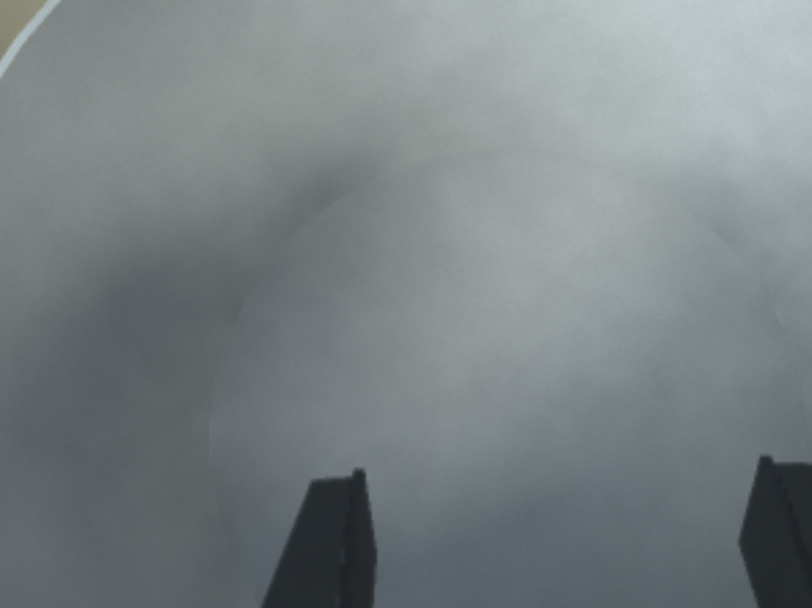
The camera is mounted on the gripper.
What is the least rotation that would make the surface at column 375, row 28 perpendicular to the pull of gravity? 77°
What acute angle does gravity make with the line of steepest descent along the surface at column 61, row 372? 12°
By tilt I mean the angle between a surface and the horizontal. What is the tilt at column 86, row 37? 88°
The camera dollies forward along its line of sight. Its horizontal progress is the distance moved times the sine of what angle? 18°
